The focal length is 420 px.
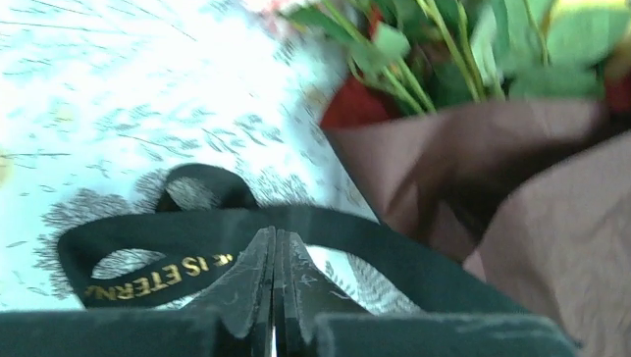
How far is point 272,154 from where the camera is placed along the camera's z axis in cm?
25.5

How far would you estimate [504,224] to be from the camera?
203mm

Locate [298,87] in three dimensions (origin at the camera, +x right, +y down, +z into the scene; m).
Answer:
(-0.011, -0.057, 0.266)

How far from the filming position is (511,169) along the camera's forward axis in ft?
0.772

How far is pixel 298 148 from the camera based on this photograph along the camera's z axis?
0.858 feet

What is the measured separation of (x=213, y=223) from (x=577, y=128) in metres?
0.191

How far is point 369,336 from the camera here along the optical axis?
0.032 metres

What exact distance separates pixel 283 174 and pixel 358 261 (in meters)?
0.072

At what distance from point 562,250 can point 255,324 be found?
202 millimetres

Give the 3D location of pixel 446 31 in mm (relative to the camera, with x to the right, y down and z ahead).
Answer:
(74, -83, 244)

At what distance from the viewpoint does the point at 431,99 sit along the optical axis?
278 mm

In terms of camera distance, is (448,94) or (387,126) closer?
(387,126)

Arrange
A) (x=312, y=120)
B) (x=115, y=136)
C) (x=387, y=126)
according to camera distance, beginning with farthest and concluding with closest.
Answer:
(x=312, y=120), (x=115, y=136), (x=387, y=126)

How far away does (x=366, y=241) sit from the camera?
230mm

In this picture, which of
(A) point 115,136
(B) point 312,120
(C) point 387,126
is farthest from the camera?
(B) point 312,120

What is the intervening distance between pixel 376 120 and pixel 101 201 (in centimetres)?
17.1

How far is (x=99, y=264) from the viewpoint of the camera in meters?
0.214

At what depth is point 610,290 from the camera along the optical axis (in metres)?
0.230

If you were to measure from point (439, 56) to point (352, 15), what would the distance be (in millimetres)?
61

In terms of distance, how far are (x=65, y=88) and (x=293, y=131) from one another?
131 mm

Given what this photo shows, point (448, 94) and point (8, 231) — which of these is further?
point (448, 94)

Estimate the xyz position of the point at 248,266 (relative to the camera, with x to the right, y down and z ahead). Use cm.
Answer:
(-1.7, 2.2, 10.3)
